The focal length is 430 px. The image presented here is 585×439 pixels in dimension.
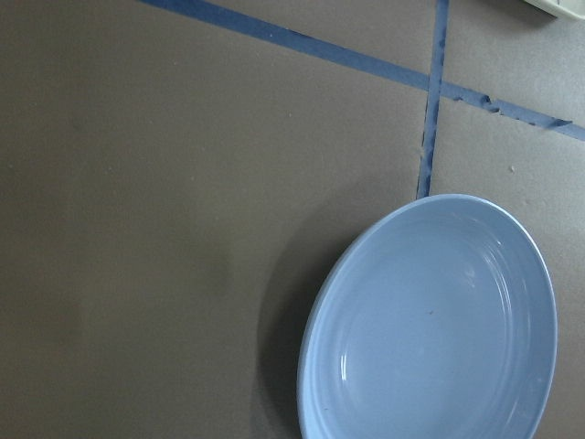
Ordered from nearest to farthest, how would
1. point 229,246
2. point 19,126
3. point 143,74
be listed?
point 19,126, point 143,74, point 229,246

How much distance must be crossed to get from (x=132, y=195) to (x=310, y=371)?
0.411 feet

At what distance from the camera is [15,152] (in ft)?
0.578

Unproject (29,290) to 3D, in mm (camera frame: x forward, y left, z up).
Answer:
(180, 112, -29)

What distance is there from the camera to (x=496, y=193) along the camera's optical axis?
0.302 m

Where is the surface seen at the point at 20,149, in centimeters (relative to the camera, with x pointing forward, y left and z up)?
(17.7, 11.4, 3.0)

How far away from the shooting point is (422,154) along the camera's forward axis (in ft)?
0.888

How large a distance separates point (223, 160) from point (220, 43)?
0.058 meters

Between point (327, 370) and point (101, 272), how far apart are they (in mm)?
131

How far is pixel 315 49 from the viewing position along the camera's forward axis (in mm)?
235

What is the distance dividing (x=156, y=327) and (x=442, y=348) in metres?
0.184

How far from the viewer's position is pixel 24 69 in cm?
17.6

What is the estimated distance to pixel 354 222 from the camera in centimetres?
25.0

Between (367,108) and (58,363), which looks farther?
(367,108)

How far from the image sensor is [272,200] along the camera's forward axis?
0.746 ft

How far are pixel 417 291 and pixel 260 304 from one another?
105 millimetres

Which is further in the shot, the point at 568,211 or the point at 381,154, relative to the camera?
the point at 568,211

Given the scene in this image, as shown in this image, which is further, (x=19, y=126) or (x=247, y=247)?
(x=247, y=247)

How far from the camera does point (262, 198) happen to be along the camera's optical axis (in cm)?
22.5

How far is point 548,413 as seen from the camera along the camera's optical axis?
1.110ft

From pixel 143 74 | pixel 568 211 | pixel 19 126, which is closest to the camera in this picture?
pixel 19 126

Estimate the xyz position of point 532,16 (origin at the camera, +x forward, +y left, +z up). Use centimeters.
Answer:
(31.0, -17.6, 15.1)

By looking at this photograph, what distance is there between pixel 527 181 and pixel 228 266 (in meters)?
0.236
